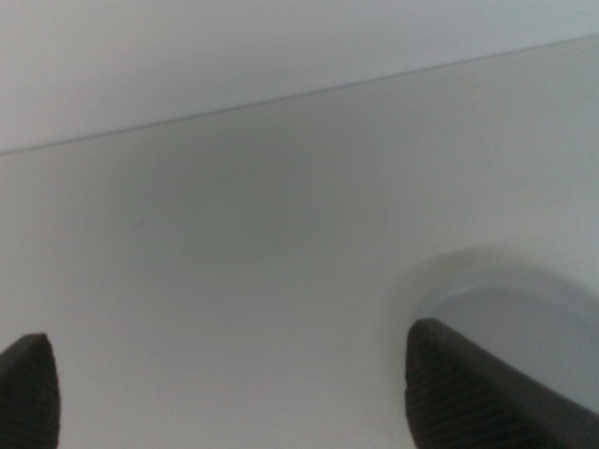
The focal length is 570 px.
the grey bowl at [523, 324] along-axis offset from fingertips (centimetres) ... 31.9
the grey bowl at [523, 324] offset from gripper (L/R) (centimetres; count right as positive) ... 25.1
